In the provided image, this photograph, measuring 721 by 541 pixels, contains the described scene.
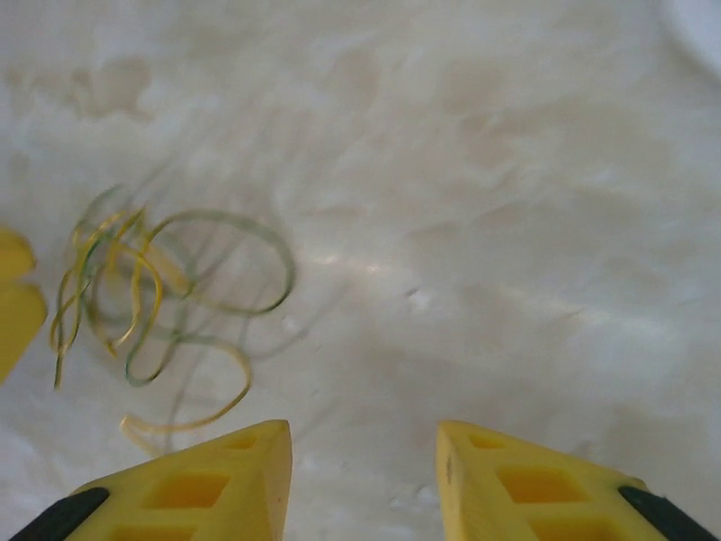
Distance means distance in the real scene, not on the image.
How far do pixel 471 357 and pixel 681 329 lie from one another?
0.227 feet

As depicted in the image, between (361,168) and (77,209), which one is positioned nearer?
(361,168)

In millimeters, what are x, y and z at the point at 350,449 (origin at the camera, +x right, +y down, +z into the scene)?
(-4, 67, 169)

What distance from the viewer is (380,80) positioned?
0.17 metres

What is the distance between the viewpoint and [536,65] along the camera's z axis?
0.505 ft

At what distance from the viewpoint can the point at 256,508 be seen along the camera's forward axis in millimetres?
66

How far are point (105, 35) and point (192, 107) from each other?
5.4cm

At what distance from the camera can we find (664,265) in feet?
0.48

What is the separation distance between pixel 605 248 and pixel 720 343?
4.7 cm

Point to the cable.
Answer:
[147,293]

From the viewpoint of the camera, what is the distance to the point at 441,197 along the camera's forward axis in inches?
6.35

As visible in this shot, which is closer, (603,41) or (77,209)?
(603,41)

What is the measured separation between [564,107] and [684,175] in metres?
0.04

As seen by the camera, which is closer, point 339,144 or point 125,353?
point 339,144

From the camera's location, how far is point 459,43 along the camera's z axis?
0.522 ft

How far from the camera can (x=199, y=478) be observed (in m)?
0.07

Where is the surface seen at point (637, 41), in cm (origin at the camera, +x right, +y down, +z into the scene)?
(9.3, -7.9, 14.7)

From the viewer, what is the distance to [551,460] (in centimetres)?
7.2
